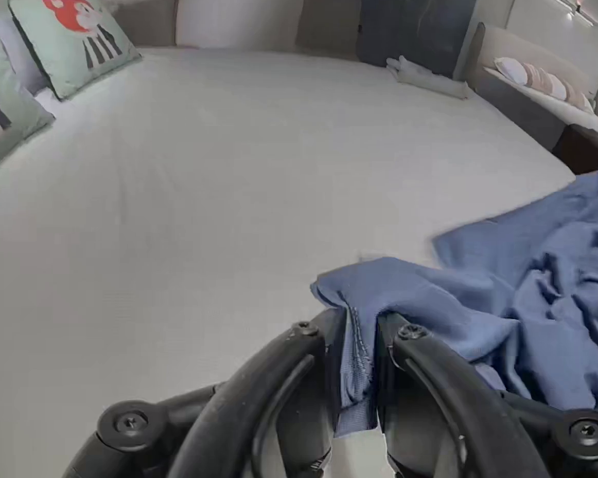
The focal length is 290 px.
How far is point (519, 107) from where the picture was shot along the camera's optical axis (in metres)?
1.644

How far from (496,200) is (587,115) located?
9.576 feet

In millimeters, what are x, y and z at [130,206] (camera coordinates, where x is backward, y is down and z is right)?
(-357, -33, -228)

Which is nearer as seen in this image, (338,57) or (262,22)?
(338,57)

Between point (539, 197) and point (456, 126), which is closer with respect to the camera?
point (539, 197)

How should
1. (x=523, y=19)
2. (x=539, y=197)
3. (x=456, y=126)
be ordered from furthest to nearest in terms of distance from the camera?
(x=523, y=19) → (x=456, y=126) → (x=539, y=197)

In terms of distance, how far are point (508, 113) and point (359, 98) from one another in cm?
194.6

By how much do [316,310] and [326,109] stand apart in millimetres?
510

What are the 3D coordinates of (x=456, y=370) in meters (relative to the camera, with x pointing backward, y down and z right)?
(-0.067, 0.037, 0.040)

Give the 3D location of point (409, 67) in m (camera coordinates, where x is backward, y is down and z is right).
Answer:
(-0.881, -0.624, 0.385)

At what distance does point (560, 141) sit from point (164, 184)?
6.939 ft

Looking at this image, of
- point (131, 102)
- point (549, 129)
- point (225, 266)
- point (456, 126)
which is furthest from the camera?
point (549, 129)

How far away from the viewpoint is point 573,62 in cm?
196.6

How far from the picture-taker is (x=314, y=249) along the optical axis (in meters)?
0.336

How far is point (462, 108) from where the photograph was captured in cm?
80.8

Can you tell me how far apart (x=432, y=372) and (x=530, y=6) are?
3.667 m

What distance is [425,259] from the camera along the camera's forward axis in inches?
13.16

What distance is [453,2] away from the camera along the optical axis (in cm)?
184.0

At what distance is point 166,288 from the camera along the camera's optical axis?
0.937ft

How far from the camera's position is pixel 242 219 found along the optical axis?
1.185 ft

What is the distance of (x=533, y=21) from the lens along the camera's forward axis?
1.754 meters

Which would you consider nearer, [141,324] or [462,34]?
[141,324]

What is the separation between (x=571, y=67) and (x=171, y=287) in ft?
13.356
